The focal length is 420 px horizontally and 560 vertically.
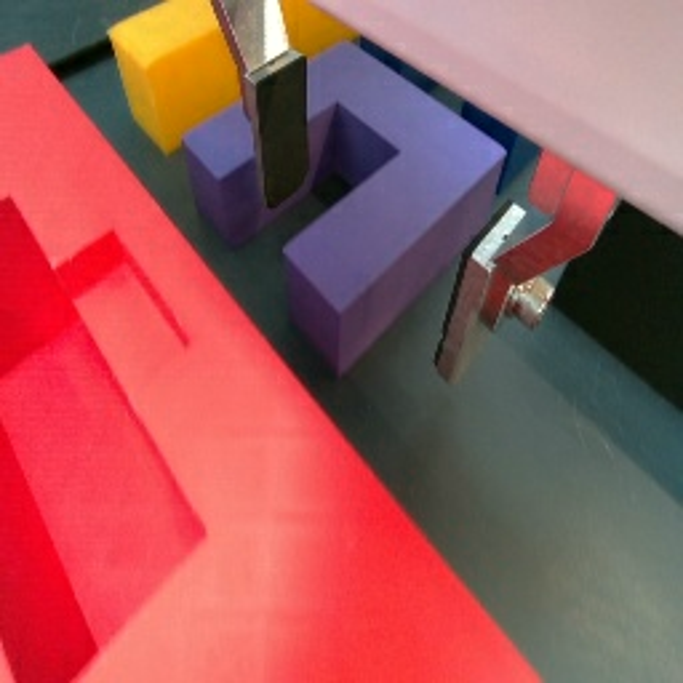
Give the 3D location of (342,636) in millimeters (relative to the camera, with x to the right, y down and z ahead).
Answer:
(2, 38, 73)

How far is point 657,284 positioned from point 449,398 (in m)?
0.076

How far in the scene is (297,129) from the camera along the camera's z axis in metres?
0.165

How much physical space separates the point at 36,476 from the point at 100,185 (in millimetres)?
72

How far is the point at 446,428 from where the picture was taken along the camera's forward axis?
5.95 inches

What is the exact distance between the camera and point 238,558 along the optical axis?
3.09 inches

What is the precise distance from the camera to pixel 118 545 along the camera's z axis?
122mm

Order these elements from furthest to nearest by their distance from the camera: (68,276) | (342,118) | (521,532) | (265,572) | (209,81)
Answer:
(209,81)
(342,118)
(521,532)
(68,276)
(265,572)

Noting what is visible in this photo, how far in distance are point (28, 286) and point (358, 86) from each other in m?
0.150

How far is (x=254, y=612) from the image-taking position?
2.93 inches

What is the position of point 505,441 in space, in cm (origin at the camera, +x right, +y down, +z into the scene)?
(6.2, 2.6, 14.9)

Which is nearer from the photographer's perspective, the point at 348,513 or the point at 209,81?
the point at 348,513

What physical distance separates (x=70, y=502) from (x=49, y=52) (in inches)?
8.66

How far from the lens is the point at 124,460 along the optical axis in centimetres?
13.4

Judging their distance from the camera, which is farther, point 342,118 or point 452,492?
point 342,118

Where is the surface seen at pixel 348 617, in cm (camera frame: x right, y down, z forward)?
(0.3, 3.7, 7.4)

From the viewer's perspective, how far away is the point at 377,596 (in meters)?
0.076

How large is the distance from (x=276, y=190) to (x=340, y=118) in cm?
4.5

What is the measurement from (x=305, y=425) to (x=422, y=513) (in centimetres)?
6.5

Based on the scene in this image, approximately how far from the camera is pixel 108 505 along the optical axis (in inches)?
5.02

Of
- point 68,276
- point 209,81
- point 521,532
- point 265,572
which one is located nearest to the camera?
point 265,572

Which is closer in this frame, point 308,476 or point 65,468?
point 308,476

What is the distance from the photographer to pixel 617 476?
0.144 metres
